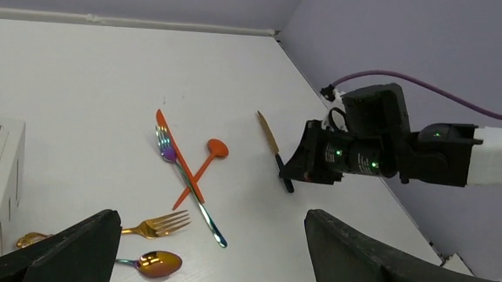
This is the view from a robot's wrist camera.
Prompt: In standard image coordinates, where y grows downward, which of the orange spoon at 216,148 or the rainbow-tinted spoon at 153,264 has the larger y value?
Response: The rainbow-tinted spoon.

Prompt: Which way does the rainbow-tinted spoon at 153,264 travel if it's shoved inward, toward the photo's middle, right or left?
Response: Right.

